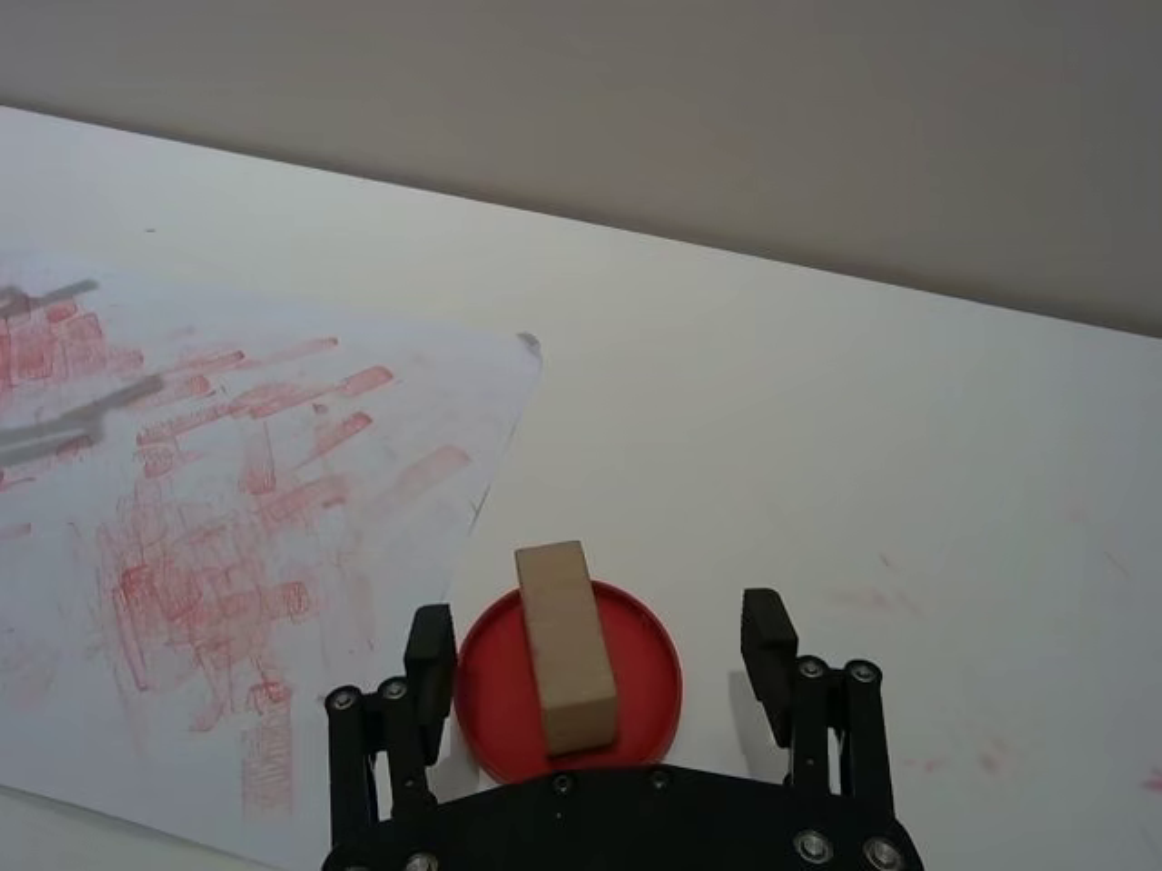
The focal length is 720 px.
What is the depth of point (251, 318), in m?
0.317
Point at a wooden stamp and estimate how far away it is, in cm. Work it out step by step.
Pixel: (565, 643)
Opposite edges: (551, 544), (586, 750)
Size in pixels = sqrt((586 - 551)**2 + (750 - 544)**2) = 209 px
Physical size ~ 5.3 cm
Distance = focal length * physical size / size in pixels = 720 * 5.3 / 209 = 18.3 cm
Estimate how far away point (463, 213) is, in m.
0.378
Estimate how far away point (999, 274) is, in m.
0.328
